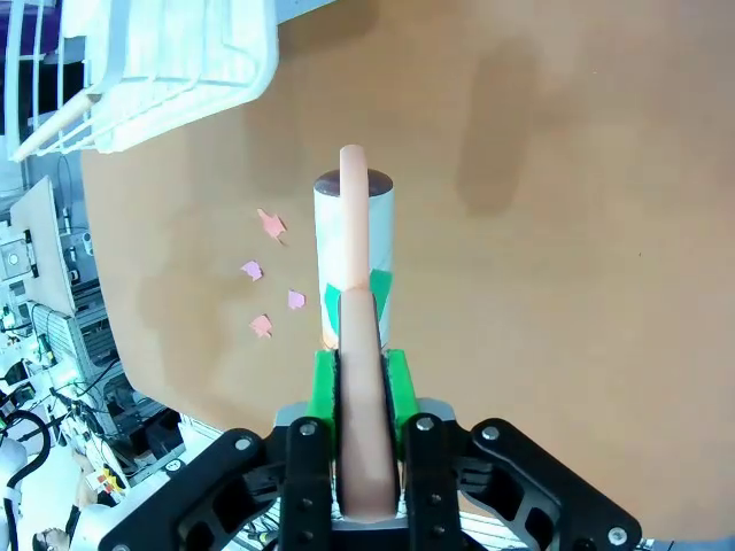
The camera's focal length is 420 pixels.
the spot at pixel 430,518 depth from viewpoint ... 9 centimeters
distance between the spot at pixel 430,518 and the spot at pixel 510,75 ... 34 centimeters
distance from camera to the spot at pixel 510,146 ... 33 centimeters
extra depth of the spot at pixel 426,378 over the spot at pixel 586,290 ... 11 centimeters
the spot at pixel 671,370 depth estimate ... 29 centimeters
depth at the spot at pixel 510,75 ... 31 centimeters
